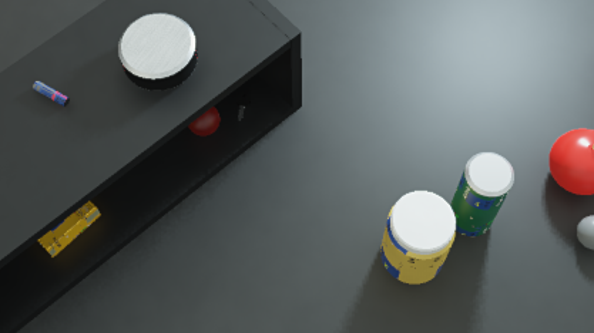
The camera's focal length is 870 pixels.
The camera's distance to the jar at <418, 236> comes out to ninety-five centimetres.
The estimated depth of the spot at <514, 276> from the camera is one hundred five centimetres.
From the ball at <205, 123> to the jar at <418, 236> it is thirty centimetres.
The spot at <399, 177> sits one hundred ten centimetres from the camera.
Out of the spot at <17, 141> and the ball at <205, 123>, the one further from the camera is the ball at <205, 123>.
